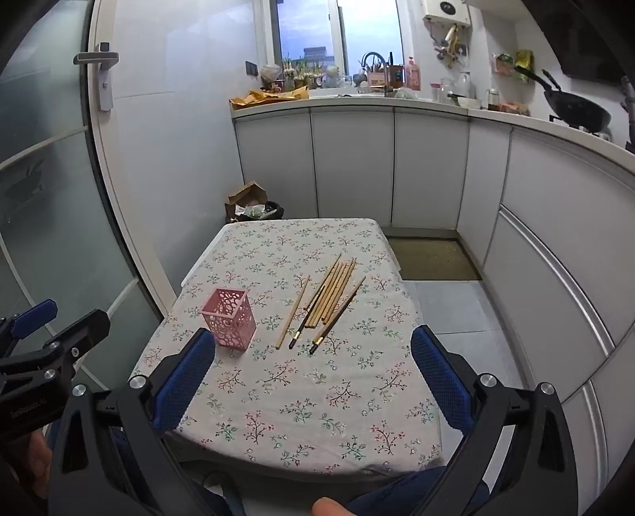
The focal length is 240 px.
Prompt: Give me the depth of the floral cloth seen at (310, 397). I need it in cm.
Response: roughly 36.8 cm

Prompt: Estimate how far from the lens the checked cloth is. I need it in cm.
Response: no checked cloth visible

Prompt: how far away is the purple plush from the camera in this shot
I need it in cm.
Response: purple plush not found

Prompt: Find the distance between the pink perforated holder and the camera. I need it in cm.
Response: roughly 42.0 cm

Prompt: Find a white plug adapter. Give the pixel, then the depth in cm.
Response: not in this picture

